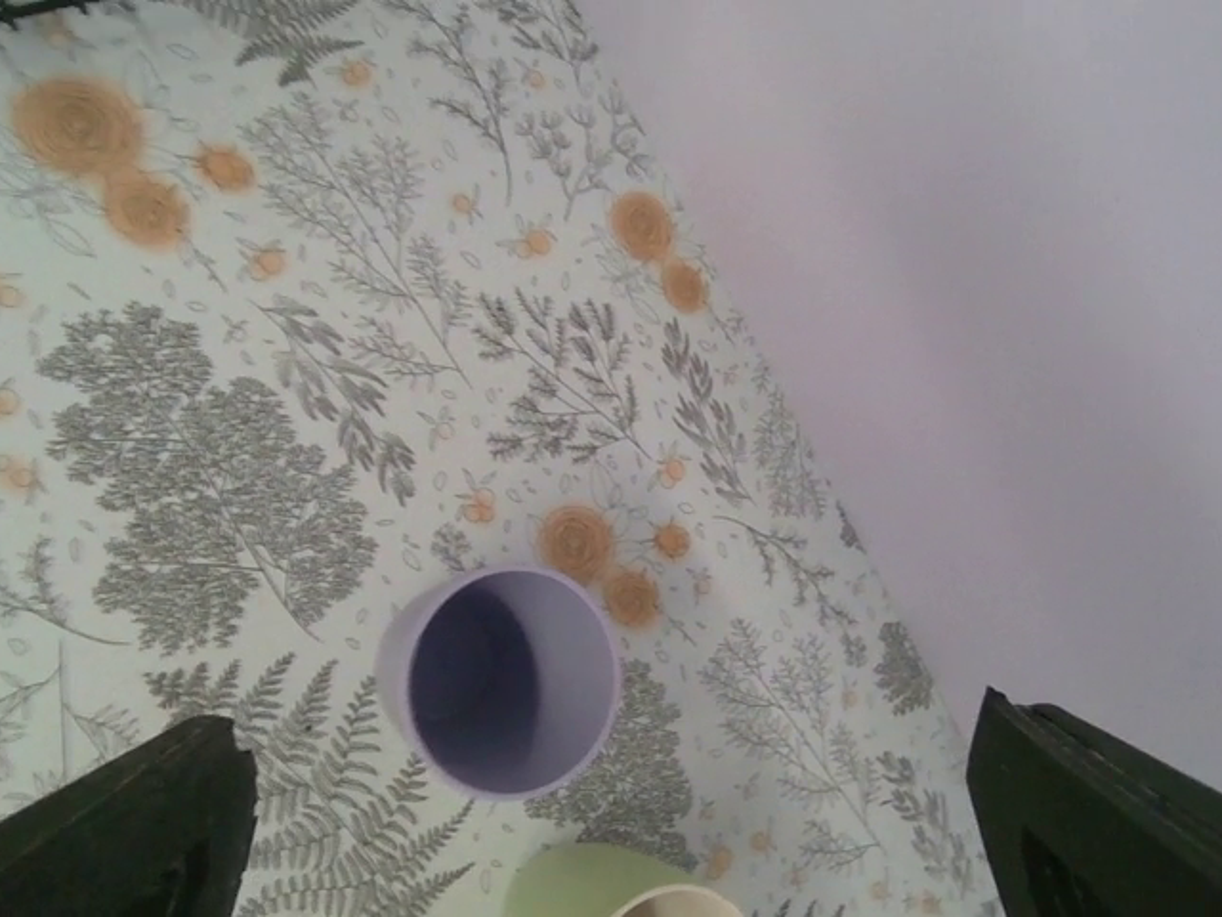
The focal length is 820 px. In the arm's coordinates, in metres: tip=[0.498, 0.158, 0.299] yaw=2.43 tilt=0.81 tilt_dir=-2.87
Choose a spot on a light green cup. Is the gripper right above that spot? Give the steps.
Light green cup: pixel (583, 879)
Where the gripper would land: (298, 670)
Error right in the image ≈ 0.118 m
Error up in the image ≈ -0.089 m
Image right, in the arm's axes = (cos(yaw), sin(yaw)) = (cos(2.43), sin(2.43)) = (-0.757, 0.653)
Image up, in the arm's axes = (-sin(yaw), cos(yaw)) = (-0.653, -0.757)
Move = error right × image right + error up × image up = 0.118 × (-0.757, 0.653) + (-0.089) × (-0.653, -0.757) = (-0.031, 0.144) m
Goal = tip + move = (0.498, 0.158) + (-0.031, 0.144) = (0.467, 0.302) m
Distance to move = √((-0.031)² + 0.144²) = 0.147 m
Lined up (within 0.02 m)? 0.147 ≥ 0.02, so no
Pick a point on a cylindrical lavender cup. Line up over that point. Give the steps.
Cylindrical lavender cup: pixel (499, 660)
Where the gripper would land: (298, 670)
Error right in the image ≈ 0.084 m
Error up in the image ≈ 0.004 m
Image right, in the arm's axes = (cos(yaw), sin(yaw)) = (cos(2.43), sin(2.43)) = (-0.757, 0.653)
Image up, in the arm's axes = (-sin(yaw), cos(yaw)) = (-0.653, -0.757)
Move = error right × image right + error up × image up = 0.084 × (-0.757, 0.653) + 0.004 × (-0.653, -0.757) = (-0.066, 0.052) m
Goal = tip + move = (0.498, 0.158) + (-0.066, 0.052) = (0.432, 0.210) m
Distance to move = √((-0.066)² + 0.052²) = 0.084 m
Lined up before moving (within 0.02 m)? 0.084 ≥ 0.02, so no
